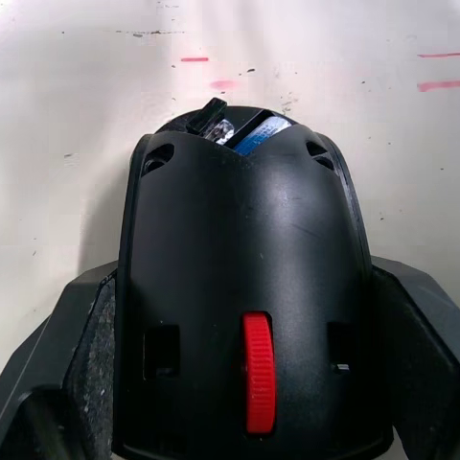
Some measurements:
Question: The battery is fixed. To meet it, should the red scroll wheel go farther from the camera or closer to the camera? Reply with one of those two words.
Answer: Farther

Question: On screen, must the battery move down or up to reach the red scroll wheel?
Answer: Down

